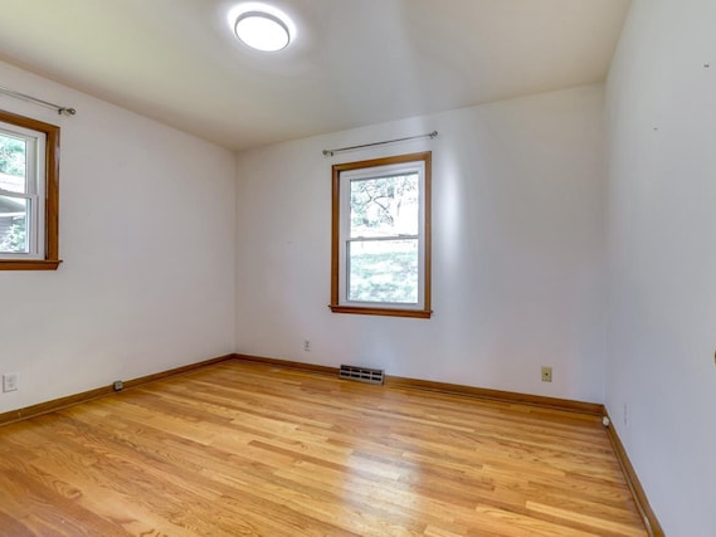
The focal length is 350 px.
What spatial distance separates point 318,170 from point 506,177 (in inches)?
74.4

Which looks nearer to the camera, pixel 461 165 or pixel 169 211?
pixel 461 165

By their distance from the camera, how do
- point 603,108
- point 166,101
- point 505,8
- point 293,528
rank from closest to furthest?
1. point 293,528
2. point 505,8
3. point 603,108
4. point 166,101

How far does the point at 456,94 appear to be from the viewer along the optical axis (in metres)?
2.75

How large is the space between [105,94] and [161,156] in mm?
671

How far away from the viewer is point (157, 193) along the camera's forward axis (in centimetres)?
346

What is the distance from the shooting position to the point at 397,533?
141cm

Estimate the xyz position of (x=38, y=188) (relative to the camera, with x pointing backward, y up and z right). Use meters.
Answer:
(-2.67, 0.60, -2.37)

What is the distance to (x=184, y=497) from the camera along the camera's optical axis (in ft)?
5.49

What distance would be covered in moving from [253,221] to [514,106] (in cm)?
295

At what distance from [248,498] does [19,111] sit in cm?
302

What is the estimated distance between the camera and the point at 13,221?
2590mm

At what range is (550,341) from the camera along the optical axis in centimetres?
268

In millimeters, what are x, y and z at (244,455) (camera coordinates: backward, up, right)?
(-2034, -1083, -651)

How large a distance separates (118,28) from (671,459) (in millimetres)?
3404

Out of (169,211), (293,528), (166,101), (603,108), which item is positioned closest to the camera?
(293,528)

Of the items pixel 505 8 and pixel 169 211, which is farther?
pixel 169 211

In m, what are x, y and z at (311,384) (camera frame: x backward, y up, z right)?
(-3.32, -1.10, -0.44)

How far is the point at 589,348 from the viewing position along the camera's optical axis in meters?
2.55

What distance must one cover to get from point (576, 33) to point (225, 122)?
9.61ft

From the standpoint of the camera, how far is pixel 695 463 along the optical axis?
102 cm

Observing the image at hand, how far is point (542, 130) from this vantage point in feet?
8.85
